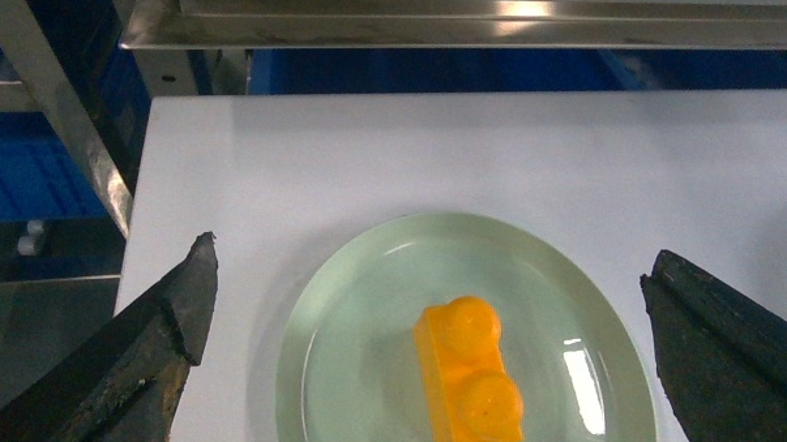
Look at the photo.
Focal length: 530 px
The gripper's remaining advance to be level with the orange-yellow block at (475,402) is 5.5 cm.
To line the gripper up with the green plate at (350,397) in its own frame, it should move 2.3 cm left and 15.6 cm down.
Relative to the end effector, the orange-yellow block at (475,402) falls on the right.
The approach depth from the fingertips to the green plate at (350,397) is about 8.5 cm.
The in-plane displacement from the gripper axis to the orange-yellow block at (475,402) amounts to 2.9 cm right and 11.8 cm down.
